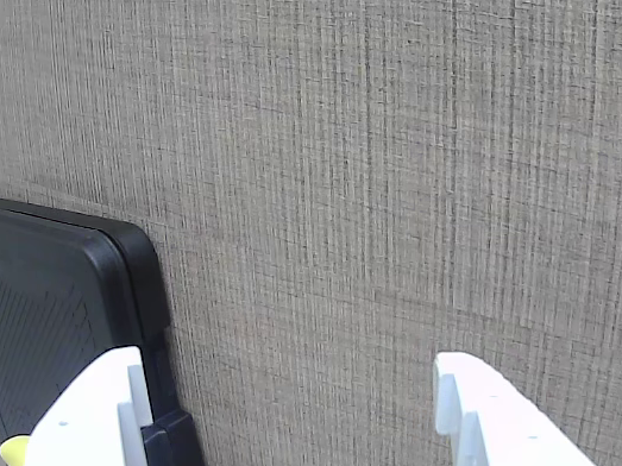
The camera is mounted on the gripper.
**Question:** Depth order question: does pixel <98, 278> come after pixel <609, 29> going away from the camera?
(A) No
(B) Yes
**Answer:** B

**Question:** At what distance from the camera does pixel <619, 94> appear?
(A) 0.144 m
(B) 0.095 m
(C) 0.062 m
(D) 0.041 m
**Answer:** B

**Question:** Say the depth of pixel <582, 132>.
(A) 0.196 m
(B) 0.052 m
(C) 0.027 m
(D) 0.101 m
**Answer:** D

